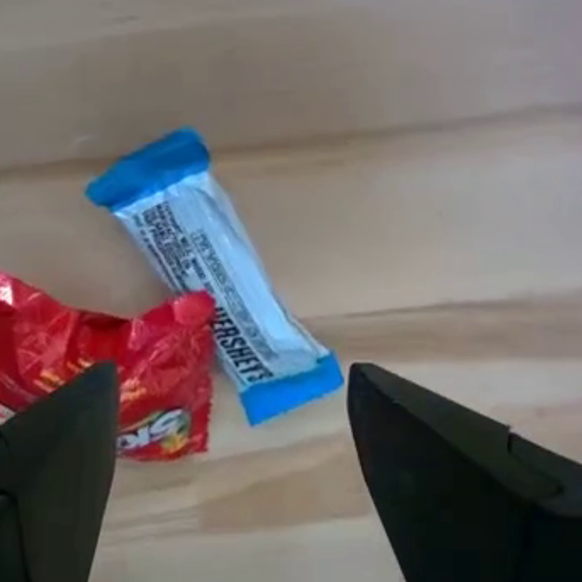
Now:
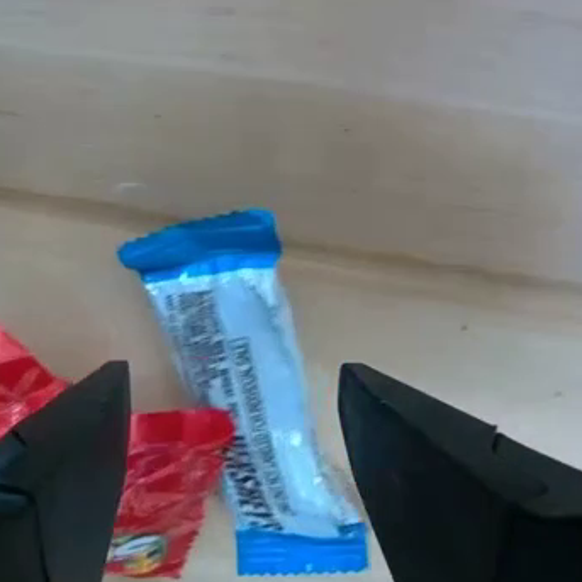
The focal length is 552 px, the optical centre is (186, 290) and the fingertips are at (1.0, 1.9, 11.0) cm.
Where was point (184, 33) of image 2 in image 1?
[89, 10]
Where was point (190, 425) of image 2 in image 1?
[179, 310]
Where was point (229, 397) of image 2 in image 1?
[203, 279]
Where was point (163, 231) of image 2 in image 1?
[116, 166]
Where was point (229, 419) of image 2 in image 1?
[208, 296]
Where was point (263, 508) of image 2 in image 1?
[254, 361]
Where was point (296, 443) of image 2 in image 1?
[264, 301]
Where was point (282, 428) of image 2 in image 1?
[250, 292]
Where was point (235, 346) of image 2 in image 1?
[195, 237]
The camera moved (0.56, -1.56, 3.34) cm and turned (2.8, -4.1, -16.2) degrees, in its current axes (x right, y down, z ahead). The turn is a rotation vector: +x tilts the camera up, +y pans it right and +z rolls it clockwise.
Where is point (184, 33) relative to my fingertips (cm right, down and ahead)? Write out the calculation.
In image 1: (89, 10)
Lens distortion: small
With the camera's turn undone = (89, 10) rotated by (-2.8, 4.1, 16.2) degrees = (206, 34)
Shift in x = 206 - 184 = 22 px
Pixels from centre = 206 - 186 = 20 px
Depth = (focal length * move right - pixels from centre * move ahead) / shift = (552 * 0.56 - 20 * 3.34) / 22 = (309.12 - 66.8) / 22 = 242.32 / 22 = 11.0 cm
Right of the camera = (x - centre x) * depth / focal length = (184 - 186) * 11.0 / 552 = 0.0 cm
Down from the camera = (y - centre y) * depth / focal length = (33 - 290) * 11.0 / 552 = -5.1 cm
From the fingertips = (right, down, depth) - fingertips = (0.0, -5.1, 11.0) - (1.0, 1.9, 11.0) = (-1.0, -7.0, 0.0) cm
Is that point where the fingertips would close? no
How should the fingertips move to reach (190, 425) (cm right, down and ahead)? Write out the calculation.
In image 1: (179, 310)
Lens distortion: small
With the camera's turn undone = (179, 310) rotated by (-2.8, 4.1, 16.2) degrees = (209, 340)
Shift in y = 340 - 425 = -85 px
Pixels from centre = 340 - 290 = 50 px
Depth = (focal length * move down - pixels from centre * move ahead) / shift = (552 * (-1.56) - 50 * 3.34) / (-85) = (-861.12 - 167) / (-85) = -1028.12 / (-85) = 12.1 cm
Right of the camera = (x - centre x) * depth / focal length = (190 - 186) * 12.1 / 552 = 0.1 cm
Down from the camera = (y - centre y) * depth / focal length = (425 - 290) * 12.1 / 552 = 3.0 cm
From the fingertips = (right, down, depth) - fingertips = (0.1, 3.0, 12.1) - (1.0, 1.9, 11.0) = (-0.9, 1.1, 1.1) cm
Is that point where the fingertips would close? maybe
